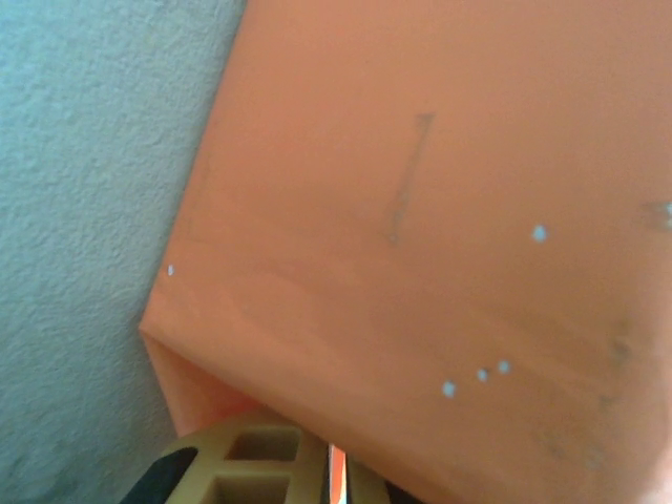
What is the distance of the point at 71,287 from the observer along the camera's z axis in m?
0.061

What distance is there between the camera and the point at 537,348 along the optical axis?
0.150ft

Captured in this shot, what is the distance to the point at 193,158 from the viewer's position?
0.241 feet

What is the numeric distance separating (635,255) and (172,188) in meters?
0.068

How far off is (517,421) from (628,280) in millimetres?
20

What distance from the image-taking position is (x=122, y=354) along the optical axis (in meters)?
0.070

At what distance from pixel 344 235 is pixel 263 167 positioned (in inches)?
0.69

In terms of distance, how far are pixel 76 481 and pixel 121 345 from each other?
0.023 metres

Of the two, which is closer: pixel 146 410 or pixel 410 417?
pixel 410 417

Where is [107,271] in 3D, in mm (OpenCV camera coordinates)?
(-36, 4, 65)

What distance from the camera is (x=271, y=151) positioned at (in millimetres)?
62

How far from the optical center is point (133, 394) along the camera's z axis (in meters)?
0.074

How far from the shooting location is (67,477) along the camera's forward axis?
6.7 cm

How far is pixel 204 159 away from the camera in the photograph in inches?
2.70

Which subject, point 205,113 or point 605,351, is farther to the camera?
point 205,113

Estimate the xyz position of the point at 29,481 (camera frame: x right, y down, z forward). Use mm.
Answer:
(-46, 35, 62)
